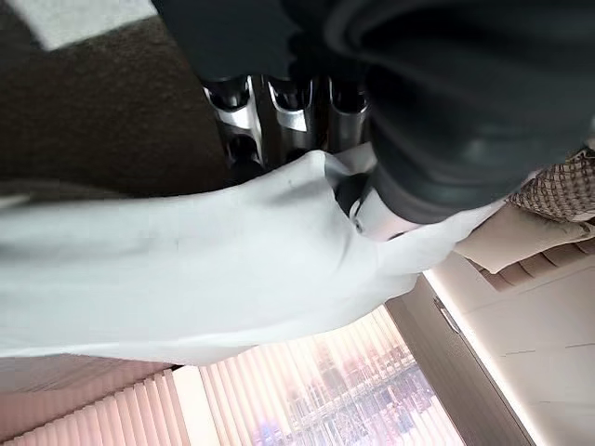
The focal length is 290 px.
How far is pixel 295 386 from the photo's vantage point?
1.795 m

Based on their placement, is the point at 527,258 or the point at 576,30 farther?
the point at 527,258

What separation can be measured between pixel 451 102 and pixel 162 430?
210.7cm

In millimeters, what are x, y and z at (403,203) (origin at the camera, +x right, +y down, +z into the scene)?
(37, -13, 107)

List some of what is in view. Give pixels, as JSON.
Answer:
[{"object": "white cloth", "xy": [187, 269]}]

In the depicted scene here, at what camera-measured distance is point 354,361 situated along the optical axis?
6.104ft

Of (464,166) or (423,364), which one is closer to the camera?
(464,166)

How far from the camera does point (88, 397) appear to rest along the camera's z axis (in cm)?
166.9

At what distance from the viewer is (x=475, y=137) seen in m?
0.068

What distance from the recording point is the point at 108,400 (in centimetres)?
173.5

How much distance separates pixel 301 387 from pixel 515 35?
6.485 ft

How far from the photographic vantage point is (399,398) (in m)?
1.763

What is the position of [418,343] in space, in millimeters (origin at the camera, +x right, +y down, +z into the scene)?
(718, 651, 1824)

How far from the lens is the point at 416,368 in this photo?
1840mm

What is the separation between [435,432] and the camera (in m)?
1.680

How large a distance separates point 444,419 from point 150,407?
1727mm

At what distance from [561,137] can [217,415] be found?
6.618ft

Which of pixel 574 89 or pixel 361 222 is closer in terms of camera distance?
pixel 574 89
